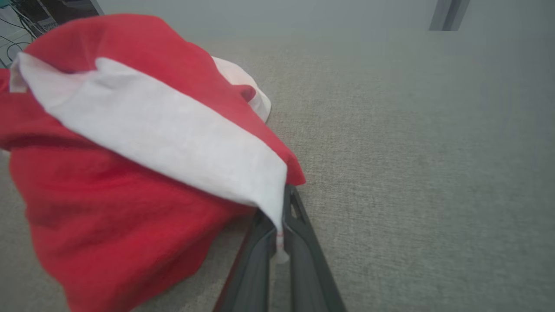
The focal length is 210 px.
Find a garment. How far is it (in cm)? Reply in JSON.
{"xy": [149, 158], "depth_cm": 7.9}
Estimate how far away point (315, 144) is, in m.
0.153
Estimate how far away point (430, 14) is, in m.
0.482
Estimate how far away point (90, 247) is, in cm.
8.1
